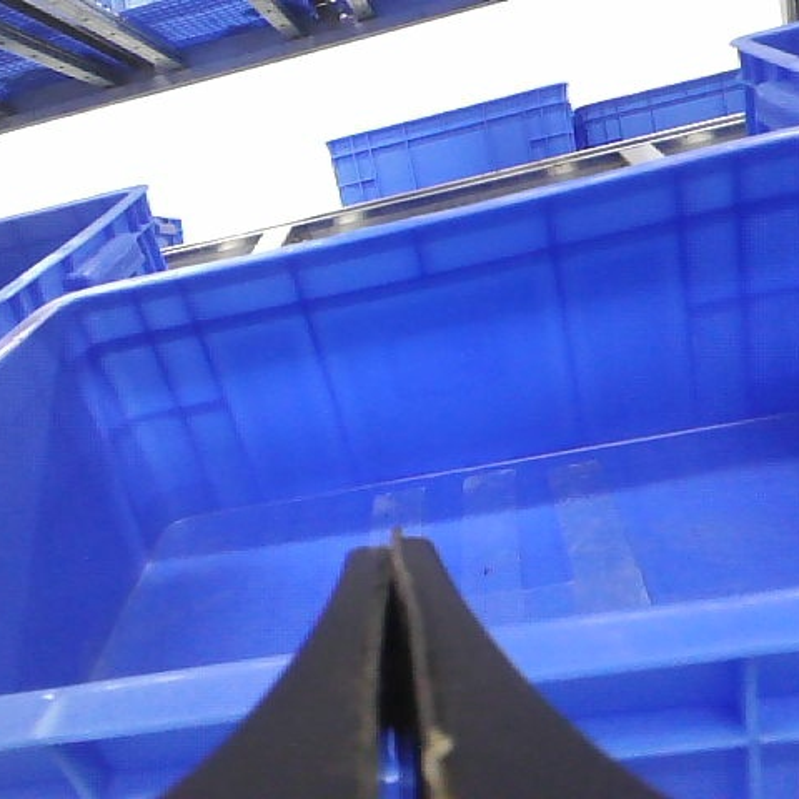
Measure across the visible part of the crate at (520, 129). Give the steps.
Physical size: about 37.4 cm
Opposite edges: (337, 174), (571, 116)
Apparent size = sqrt((571 - 337)^2 + (174 - 116)^2) = 241 px
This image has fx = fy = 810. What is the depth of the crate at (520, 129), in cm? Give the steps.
Distance from the camera = focal length * physical size / apparent size = 810 * 37.4 / 241 = 125.7 cm
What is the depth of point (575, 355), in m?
0.444
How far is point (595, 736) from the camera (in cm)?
16.0
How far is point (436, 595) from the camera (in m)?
0.096
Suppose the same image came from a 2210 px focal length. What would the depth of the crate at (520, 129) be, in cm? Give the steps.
Distance from the camera = focal length * physical size / apparent size = 2210 * 37.4 / 241 = 343.0 cm
